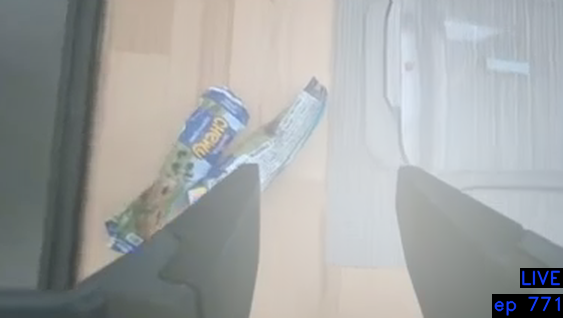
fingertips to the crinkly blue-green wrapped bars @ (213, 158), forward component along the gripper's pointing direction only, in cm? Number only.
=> 22.5
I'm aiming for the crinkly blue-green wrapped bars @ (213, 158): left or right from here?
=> left
